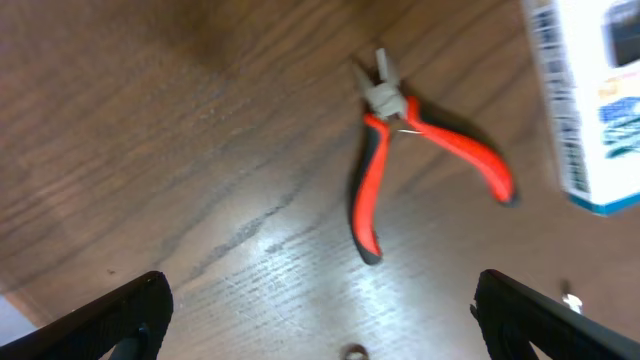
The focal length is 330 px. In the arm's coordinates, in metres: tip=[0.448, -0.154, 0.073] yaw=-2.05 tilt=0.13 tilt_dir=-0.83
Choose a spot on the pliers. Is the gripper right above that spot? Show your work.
Pliers: pixel (392, 106)
Where the gripper would land: (310, 196)
Gap right in the image ≈ 0.038 m
Gap up in the image ≈ 0.049 m
Image right, in the arm's axes = (cos(yaw), sin(yaw)) = (cos(-2.05), sin(-2.05)) = (-0.461, -0.887)
Image up, in the arm's axes = (-sin(yaw), cos(yaw)) = (0.887, -0.461)
Move = gap right * image right + gap up * image up = 0.038 * (-0.461, -0.887) + 0.049 * (0.887, -0.461) = (0.026, -0.056) m
Goal = tip + move = (0.448, -0.154) + (0.026, -0.056) = (0.474, -0.210) m
Distance to move = sqrt(0.026^2 + (-0.056)^2) = 0.062 m
Lined up (within 0.02 m)? 0.062 >= 0.02, so no
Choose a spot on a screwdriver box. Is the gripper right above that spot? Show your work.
Screwdriver box: pixel (583, 30)
Where the gripper would land: (310, 196)
Gap right in the image ≈ 0.111 m
Gap up in the image ≈ 0.080 m
Image right, in the arm's axes = (cos(yaw), sin(yaw)) = (cos(-2.05), sin(-2.05)) = (-0.461, -0.887)
Image up, in the arm's axes = (-sin(yaw), cos(yaw)) = (0.887, -0.461)
Move = gap right * image right + gap up * image up = 0.111 * (-0.461, -0.887) + 0.080 * (0.887, -0.461) = (0.020, -0.135) m
Goal = tip + move = (0.448, -0.154) + (0.020, -0.135) = (0.468, -0.289) m
Distance to move = sqrt(0.020^2 + (-0.135)^2) = 0.136 m
Lined up (within 0.02 m)? 0.136 >= 0.02, so no
